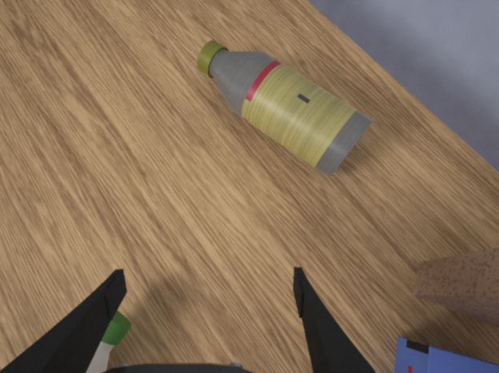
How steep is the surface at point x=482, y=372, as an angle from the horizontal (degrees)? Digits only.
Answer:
0
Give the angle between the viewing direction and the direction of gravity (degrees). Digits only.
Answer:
19
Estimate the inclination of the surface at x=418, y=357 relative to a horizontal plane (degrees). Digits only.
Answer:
90
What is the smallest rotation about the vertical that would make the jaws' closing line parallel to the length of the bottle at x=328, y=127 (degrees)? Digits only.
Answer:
39
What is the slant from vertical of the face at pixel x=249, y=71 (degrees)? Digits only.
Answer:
75
